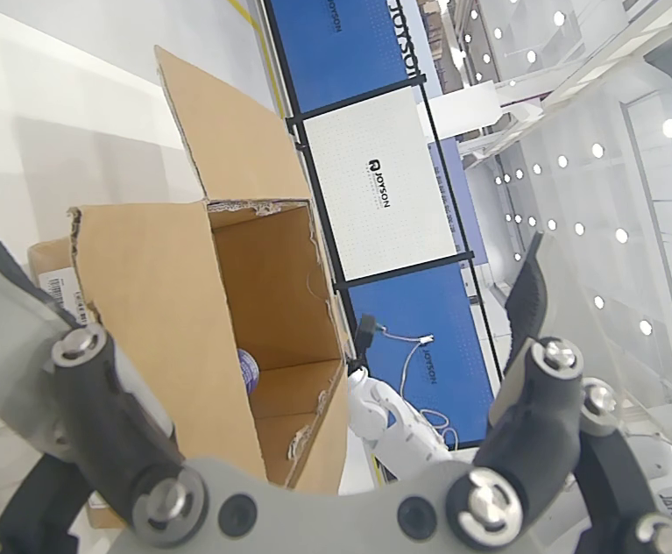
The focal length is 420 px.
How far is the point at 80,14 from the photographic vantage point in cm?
126.2

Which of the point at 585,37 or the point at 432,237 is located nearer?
the point at 432,237

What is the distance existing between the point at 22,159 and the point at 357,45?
3247 mm

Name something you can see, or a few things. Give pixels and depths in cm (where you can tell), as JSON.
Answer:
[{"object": "spray can", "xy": [245, 367]}, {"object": "cardboard box", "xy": [144, 294], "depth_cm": 20.9}]

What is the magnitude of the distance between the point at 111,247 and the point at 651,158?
5958mm

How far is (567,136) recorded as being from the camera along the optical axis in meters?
5.901

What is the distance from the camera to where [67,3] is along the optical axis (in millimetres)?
1204

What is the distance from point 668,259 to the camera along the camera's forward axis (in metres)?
4.903

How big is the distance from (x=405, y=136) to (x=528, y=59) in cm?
401.9

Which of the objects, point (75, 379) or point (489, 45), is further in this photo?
point (489, 45)

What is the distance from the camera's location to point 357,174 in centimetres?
325.9

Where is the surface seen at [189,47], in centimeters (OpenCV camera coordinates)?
(-74.6, -115.6, 197.2)

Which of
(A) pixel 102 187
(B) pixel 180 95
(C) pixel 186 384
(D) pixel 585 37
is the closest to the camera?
(C) pixel 186 384

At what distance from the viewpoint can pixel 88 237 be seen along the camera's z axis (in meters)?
0.179

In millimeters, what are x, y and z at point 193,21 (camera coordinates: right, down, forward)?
(-770, -1364, 2064)

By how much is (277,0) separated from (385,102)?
49.93 inches

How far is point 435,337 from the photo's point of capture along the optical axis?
3.401m

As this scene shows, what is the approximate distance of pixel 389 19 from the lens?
296.7 centimetres
